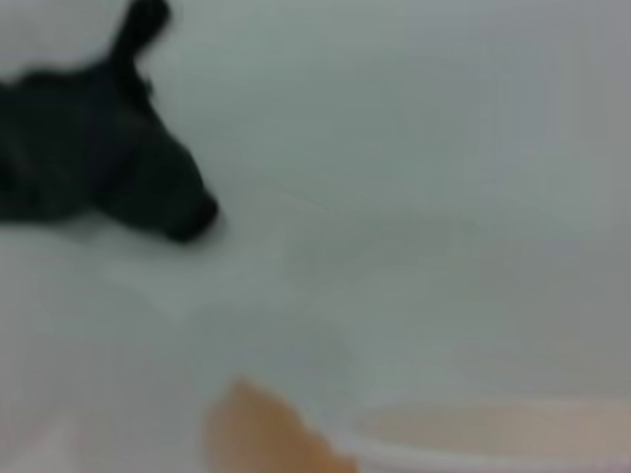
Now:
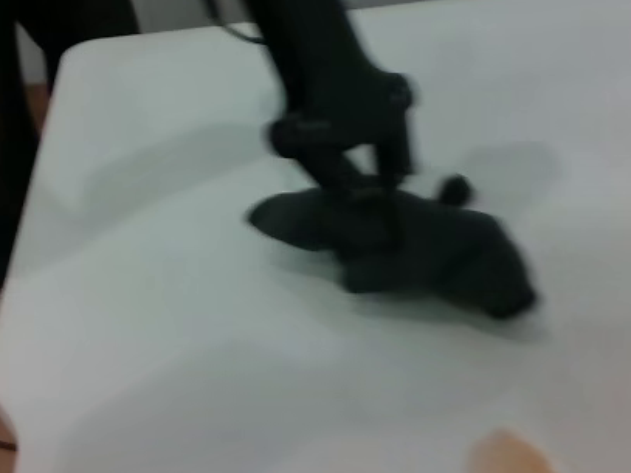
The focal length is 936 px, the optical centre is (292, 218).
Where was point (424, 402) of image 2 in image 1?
[140, 367]
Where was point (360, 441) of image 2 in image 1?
[65, 445]
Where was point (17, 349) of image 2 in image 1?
out of view
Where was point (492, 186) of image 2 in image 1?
[192, 37]
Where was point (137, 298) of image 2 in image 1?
out of view
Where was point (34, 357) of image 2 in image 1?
out of view
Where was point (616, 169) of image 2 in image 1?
out of view
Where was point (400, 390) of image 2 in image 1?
[109, 356]
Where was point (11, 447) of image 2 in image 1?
out of view
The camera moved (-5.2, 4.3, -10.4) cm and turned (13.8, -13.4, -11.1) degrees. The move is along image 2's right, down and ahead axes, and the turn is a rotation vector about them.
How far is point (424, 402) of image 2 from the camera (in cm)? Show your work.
In image 1: (140, 367)
Lens distortion: small
Corrected for the turn = (140, 367) rotated by (-13.8, 13.4, 11.1) degrees = (307, 595)
Shift in y = 595 − 402 = 193 px
Pixels from centre = 595 − 218 = 377 px
Depth = (focal length × move down − pixels from centre × move ahead) / shift = (936 × 4.3 − 377 × (-10.4)) / 193 = (4024.8 − (-3920.8)) / 193 = 7945.6 / 193 = 41.2 cm
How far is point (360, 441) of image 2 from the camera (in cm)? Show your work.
In image 1: (65, 445)
Lens distortion: small
Corrected for the turn = (65, 445) rotated by (-13.8, 13.4, 11.1) degrees = (214, 659)
Shift in y = 659 − 441 = 218 px
Pixels from centre = 659 − 218 = 441 px
Depth = (focal length × move down − pixels from centre × move ahead) / shift = (936 × 4.3 − 441 × (-10.4)) / 218 = (4024.8 − (-4586.4)) / 218 = 8611.2 / 218 = 39.5 cm
